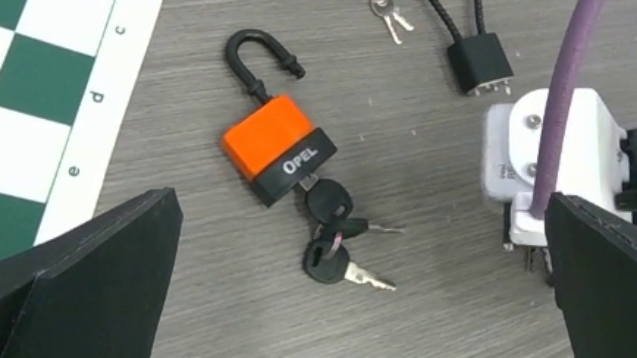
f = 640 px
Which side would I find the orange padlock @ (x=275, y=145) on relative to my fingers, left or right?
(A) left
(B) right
A
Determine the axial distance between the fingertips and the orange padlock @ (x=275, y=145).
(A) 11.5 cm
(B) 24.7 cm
A
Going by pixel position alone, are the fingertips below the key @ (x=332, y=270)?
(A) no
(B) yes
A
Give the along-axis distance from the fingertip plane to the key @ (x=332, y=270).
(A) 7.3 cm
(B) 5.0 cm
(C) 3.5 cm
A
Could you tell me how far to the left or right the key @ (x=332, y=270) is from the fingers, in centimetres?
left 1.8 cm
